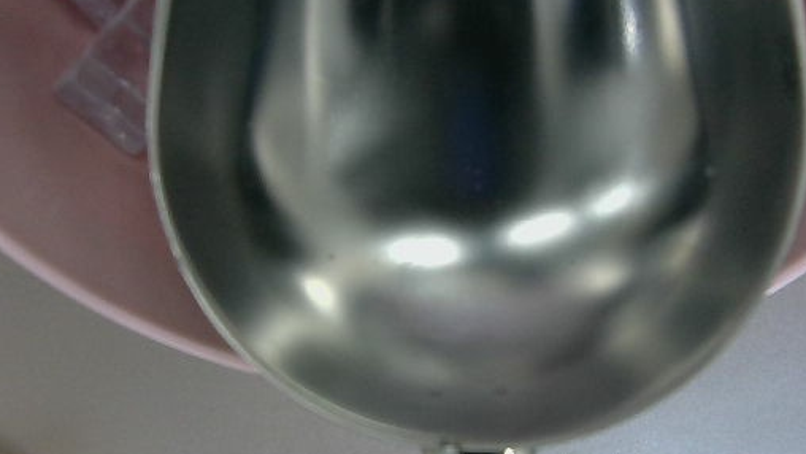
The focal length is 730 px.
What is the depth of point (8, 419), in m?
0.274
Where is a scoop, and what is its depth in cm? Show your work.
Position in the image: (481, 121)
Edge pixels: (168, 236), (787, 236)
Size in the image = 787 - 168 = 619 px
Actual size ≈ 10.4 cm
Depth = focal length × actual size / size in the image = 730 × 10.4 / 619 = 12.3 cm
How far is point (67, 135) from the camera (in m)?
0.146
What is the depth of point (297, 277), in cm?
12.0
